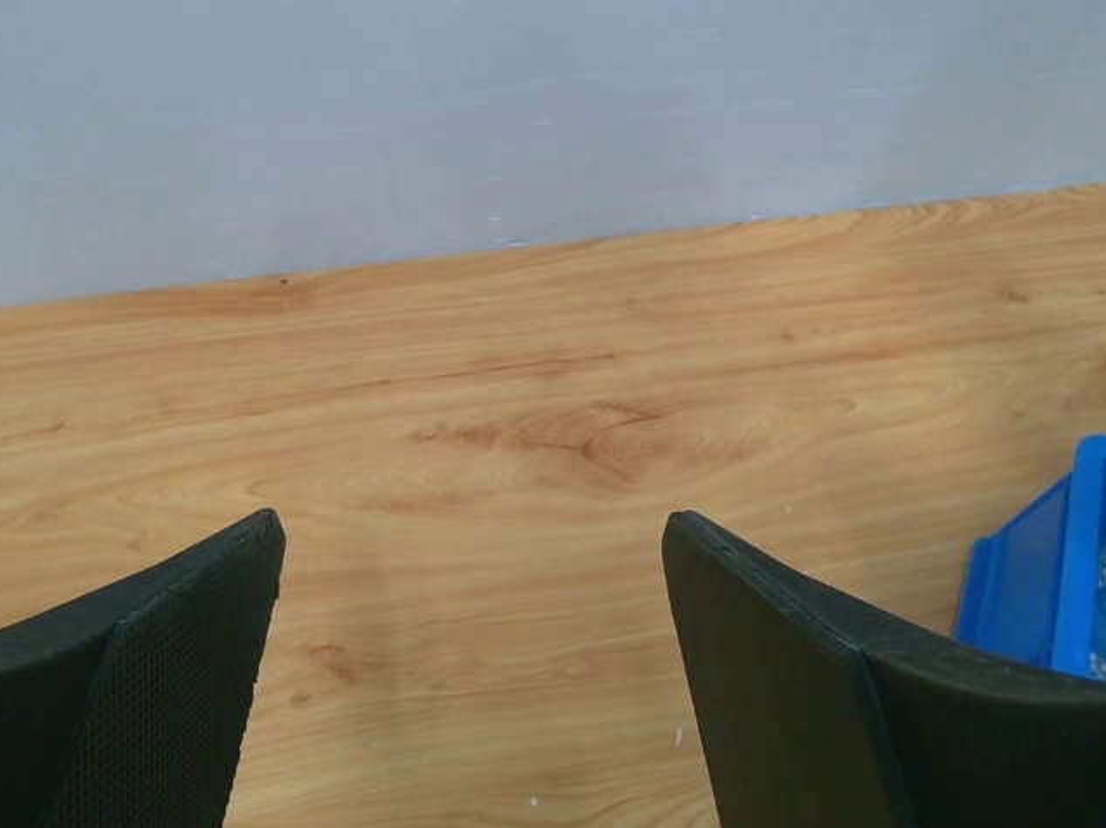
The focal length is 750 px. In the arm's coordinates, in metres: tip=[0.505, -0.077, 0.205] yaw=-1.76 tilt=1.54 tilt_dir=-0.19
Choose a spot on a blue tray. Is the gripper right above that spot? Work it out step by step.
Blue tray: pixel (1025, 611)
Spot straight below the gripper: (480, 764)
Error right in the image: about 0.205 m
Error up in the image: about 0.043 m
Image right, in the arm's axes = (cos(yaw), sin(yaw)) = (cos(-1.76), sin(-1.76)) = (-0.188, -0.982)
Image up, in the arm's axes = (-sin(yaw), cos(yaw)) = (0.982, -0.188)
Move = error right * image right + error up * image up = 0.205 * (-0.188, -0.982) + 0.043 * (0.982, -0.188) = (0.004, -0.209) m
Target = tip + move = (0.505, -0.077) + (0.004, -0.209) = (0.509, -0.286) m
Length of the move = sqrt(0.004^2 + (-0.209)^2) = 0.209 m
Lined up (within 0.02 m)? 0.209 >= 0.02, so no
